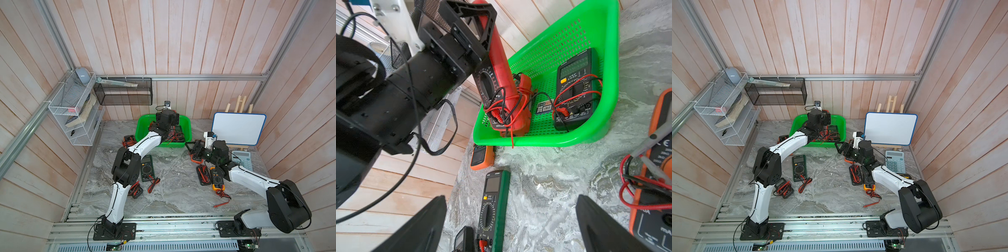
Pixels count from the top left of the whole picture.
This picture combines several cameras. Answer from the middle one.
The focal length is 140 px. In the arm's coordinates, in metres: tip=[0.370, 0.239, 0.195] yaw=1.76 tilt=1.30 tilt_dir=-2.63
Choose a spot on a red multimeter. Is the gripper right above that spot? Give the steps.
Red multimeter: at (501, 72)
Going straight down, the gripper lands at: (617, 228)
Gap right in the picture ~ -0.029 m
Gap up in the picture ~ 0.186 m
Picture right, in the arm's axes = (cos(yaw), sin(yaw)) = (cos(1.76), sin(1.76)) = (-0.188, 0.982)
Picture up, in the arm's axes = (-sin(yaw), cos(yaw)) = (-0.982, -0.188)
Move = gap right * picture right + gap up * picture up = -0.029 * (-0.188, 0.982) + 0.186 * (-0.982, -0.188) = (-0.177, -0.063) m
Goal = tip + move = (0.370, 0.239) + (-0.177, -0.063) = (0.193, 0.176) m
Distance to move = sqrt((-0.177)**2 + (-0.063)**2) = 0.188 m
Lined up (within 0.02 m)? 0.188 >= 0.02, so no
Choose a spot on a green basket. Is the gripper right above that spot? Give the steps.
Green basket: at (611, 65)
Going straight down, the gripper lands at: (617, 228)
Gap right in the picture ~ 0.091 m (measured parallel to the ground, though from here the point appears left of the landing spot)
Gap up in the picture ~ 0.147 m
Picture right, in the arm's axes = (cos(yaw), sin(yaw)) = (cos(1.76), sin(1.76)) = (-0.188, 0.982)
Picture up, in the arm's axes = (-sin(yaw), cos(yaw)) = (-0.982, -0.188)
Move = gap right * picture right + gap up * picture up = 0.091 * (-0.188, 0.982) + 0.147 * (-0.982, -0.188) = (-0.161, 0.062) m
Goal = tip + move = (0.370, 0.239) + (-0.161, 0.062) = (0.209, 0.301) m
Distance to move = sqrt((-0.161)**2 + 0.062**2) = 0.173 m
Lined up (within 0.02 m)? 0.173 >= 0.02, so no
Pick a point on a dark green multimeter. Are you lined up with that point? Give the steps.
Dark green multimeter: at (576, 87)
Going straight down, the gripper lands at: (617, 228)
Gap right in the picture ~ 0.033 m (measured parallel to the ground, though from here the point appears left of the landing spot)
Gap up in the picture ~ 0.209 m
Picture right, in the arm's axes = (cos(yaw), sin(yaw)) = (cos(1.76), sin(1.76)) = (-0.188, 0.982)
Picture up, in the arm's axes = (-sin(yaw), cos(yaw)) = (-0.982, -0.188)
Move = gap right * picture right + gap up * picture up = 0.033 * (-0.188, 0.982) + 0.209 * (-0.982, -0.188) = (-0.211, -0.007) m
Goal = tip + move = (0.370, 0.239) + (-0.211, -0.007) = (0.159, 0.232) m
Distance to move = sqrt((-0.211)**2 + (-0.007)**2) = 0.211 m
Lined up (within 0.02 m)? 0.211 >= 0.02, so no
